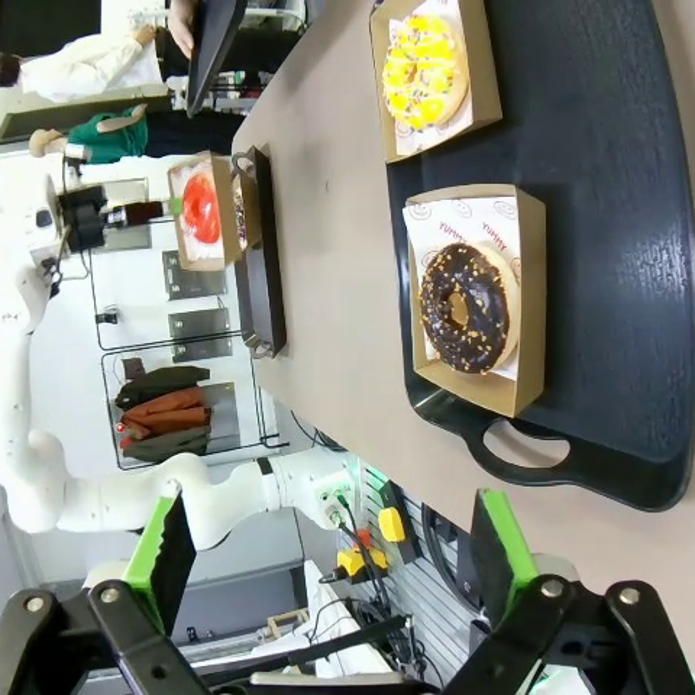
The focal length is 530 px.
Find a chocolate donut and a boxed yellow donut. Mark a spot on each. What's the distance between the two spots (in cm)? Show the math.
Chocolate donut: pixel (464, 275), depth ≈ 34.4 cm
Boxed yellow donut: pixel (430, 47), depth ≈ 32.6 cm
Offset in the image plane ≈ 16.8 cm
Depth offset = 34.4 - 32.6 = 1.8 cm
Total distance = sqrt(offset in the image plane^2 + depth offset^2) = sqrt(16.8^2 + 1.8^2) = 16.9 cm
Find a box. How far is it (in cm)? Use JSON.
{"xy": [501, 394], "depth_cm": 33.2}
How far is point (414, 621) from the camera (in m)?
0.90
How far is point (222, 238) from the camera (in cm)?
60.0
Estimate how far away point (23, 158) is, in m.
3.84
